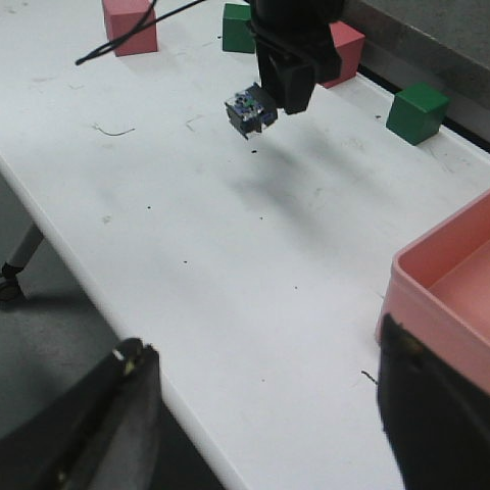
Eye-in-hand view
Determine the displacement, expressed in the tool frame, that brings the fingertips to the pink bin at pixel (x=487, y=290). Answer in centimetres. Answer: Right: 21 centimetres, then down: 15 centimetres, then forward: 33 centimetres
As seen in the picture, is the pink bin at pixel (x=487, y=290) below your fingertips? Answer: No
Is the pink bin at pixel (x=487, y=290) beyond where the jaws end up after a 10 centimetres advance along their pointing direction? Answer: Yes
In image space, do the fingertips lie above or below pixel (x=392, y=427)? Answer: Above
